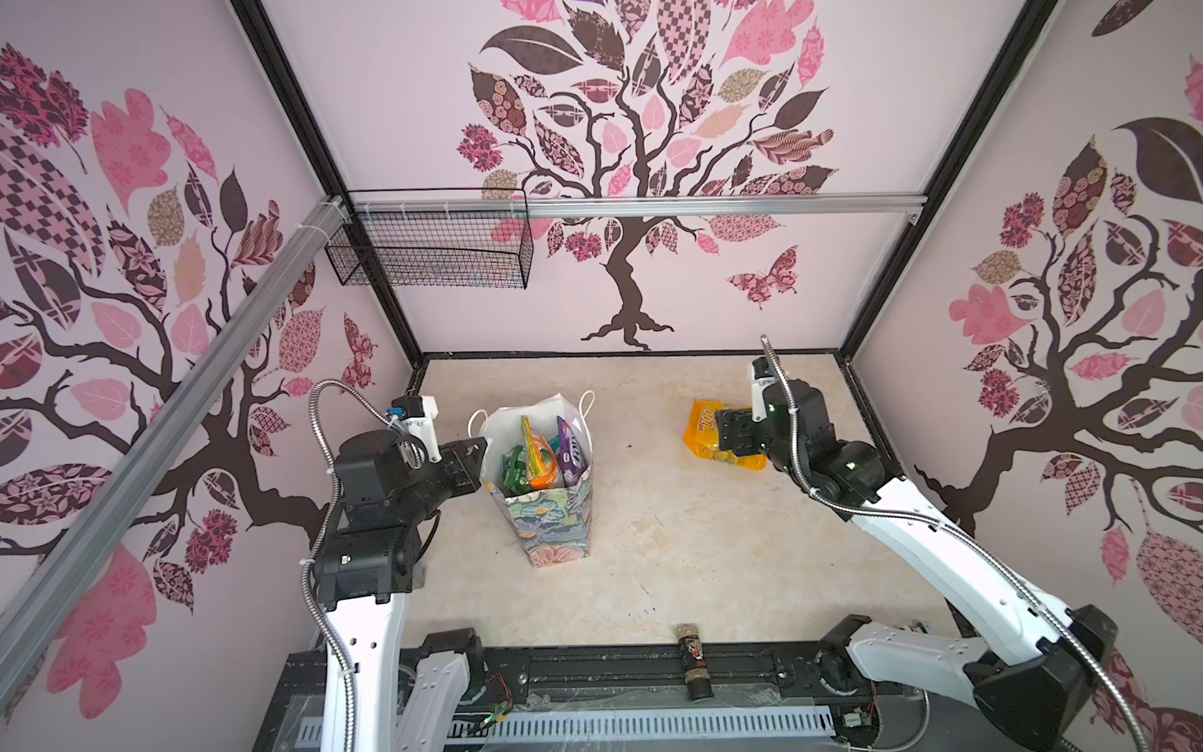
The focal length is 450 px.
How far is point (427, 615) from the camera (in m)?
0.818
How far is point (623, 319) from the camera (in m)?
1.204
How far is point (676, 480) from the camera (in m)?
0.999
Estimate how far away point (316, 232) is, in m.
0.807
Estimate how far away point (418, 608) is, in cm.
82.9
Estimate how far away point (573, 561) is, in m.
0.877
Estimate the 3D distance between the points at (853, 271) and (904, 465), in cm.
48.6
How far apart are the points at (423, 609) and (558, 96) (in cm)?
95.1
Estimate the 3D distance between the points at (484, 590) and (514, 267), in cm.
61.0
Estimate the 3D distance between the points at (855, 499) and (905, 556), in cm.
7.5
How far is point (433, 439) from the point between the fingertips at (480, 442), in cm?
11.0
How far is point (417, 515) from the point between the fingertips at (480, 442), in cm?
17.4
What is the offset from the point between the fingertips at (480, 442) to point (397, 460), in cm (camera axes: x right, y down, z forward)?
-3.4, 0.1, -19.2
